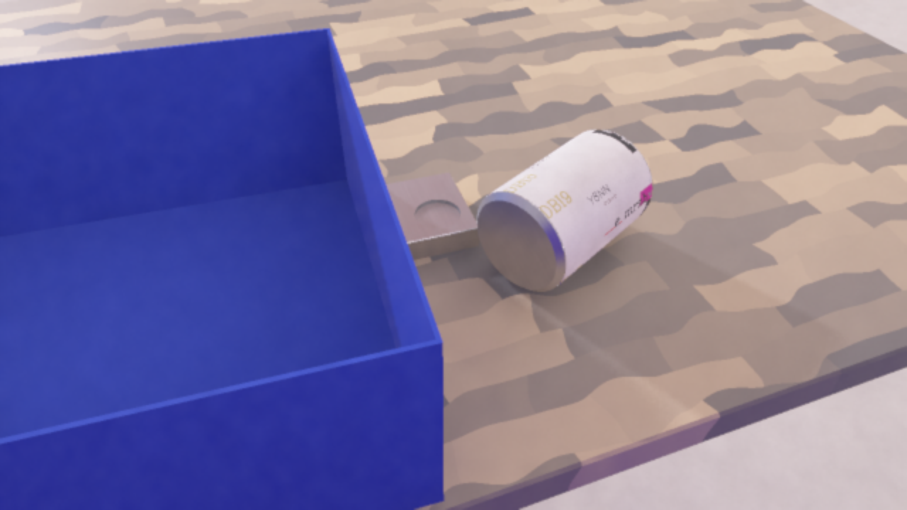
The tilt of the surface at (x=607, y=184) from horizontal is 39 degrees.
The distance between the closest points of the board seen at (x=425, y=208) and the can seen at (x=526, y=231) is 1 cm.
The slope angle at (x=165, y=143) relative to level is 90 degrees.
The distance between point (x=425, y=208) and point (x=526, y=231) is 10 cm.
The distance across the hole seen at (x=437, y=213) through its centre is 3 cm.
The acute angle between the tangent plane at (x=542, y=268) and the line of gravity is 0 degrees.
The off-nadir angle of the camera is 47 degrees.
